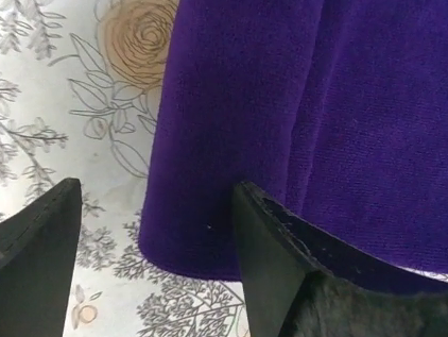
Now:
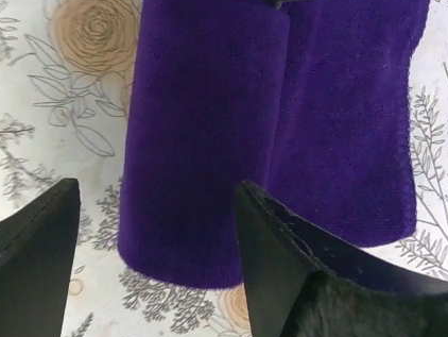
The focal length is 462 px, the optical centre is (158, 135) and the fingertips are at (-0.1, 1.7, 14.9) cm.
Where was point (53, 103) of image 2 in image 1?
[91, 113]
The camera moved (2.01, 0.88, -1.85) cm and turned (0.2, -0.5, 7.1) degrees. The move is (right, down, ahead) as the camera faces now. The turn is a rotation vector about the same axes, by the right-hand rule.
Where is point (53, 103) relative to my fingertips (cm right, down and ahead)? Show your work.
In image 1: (91, 113)
Lens distortion: small
Without the rotation = (91, 113) rotated by (-0.2, 0.5, -7.1) degrees = (93, 123)
Disparity in x = 93 − 53 = 40 px
Pixels from centre = 93 − 158 = -65 px
Depth = (focal length × move right − pixels from centre × move ahead) / disparity = (462 × 2.01 − (-65) × (-1.85)) / 40 = (928.62 − 120.25) / 40 = 808.37 / 40 = 20.2 cm
Right of the camera = (x − centre x) × depth / focal length = (53 − 158) × 20.2 / 462 = -4.6 cm
Down from the camera = (y − centre y) × depth / focal length = (103 − 135) × 20.2 / 462 = -1.4 cm
From the fingertips = (right, down, depth) − fingertips = (-4.6, -1.4, 20.2) − (-0.1, 1.7, 14.9) = (-4.5, -3.1, 5.3) cm
Would closing now pinch that exact spot? no
